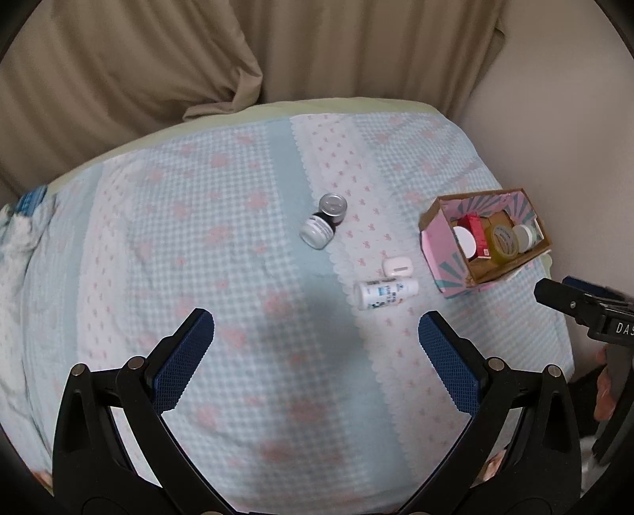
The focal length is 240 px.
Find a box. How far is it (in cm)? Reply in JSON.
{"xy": [456, 276], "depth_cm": 37.3}
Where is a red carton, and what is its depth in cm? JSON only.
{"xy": [472, 222], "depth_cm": 44.6}
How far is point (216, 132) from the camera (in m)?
0.57
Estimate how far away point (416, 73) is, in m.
0.73
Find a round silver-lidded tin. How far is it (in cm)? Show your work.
Pixel: (333, 204)
Endpoints: (323, 195), (344, 216)
Size in pixels = sqrt((344 - 323)^2 + (216 - 195)^2) = 30 px
Real size: about 5.7 cm
Depth = focal length * real size / size in pixels = 240 * 5.7 / 30 = 45.6 cm
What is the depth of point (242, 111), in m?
0.63
